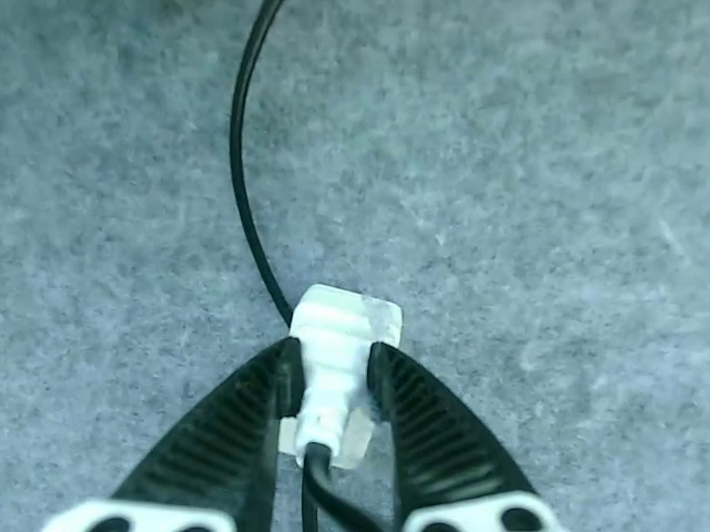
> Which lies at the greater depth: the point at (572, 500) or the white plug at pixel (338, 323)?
The point at (572, 500) is farther.
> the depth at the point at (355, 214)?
Somewhere near 144 mm.
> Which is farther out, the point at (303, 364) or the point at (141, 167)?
The point at (141, 167) is the farther one.
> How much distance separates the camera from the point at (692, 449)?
148 mm or so.
